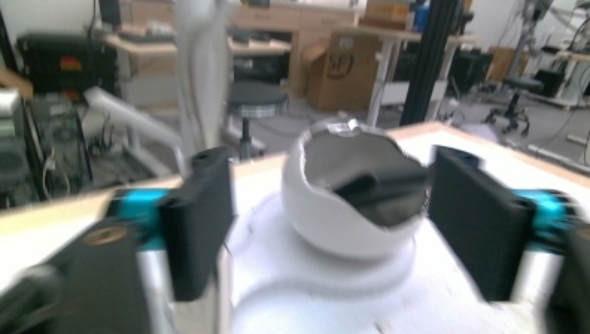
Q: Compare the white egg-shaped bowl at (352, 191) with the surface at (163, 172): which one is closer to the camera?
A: Should be the white egg-shaped bowl at (352, 191).
